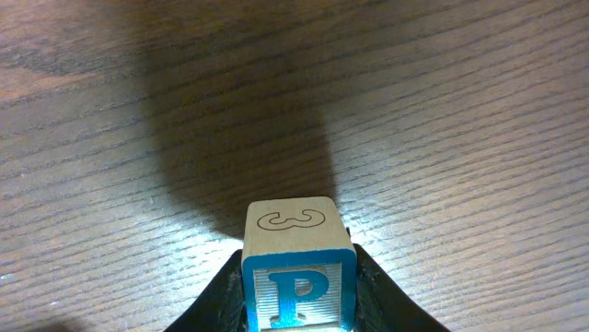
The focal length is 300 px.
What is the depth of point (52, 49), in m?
0.082
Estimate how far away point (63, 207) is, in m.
0.097
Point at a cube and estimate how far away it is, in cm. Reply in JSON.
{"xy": [299, 253], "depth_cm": 7.5}
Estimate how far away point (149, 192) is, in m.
0.098
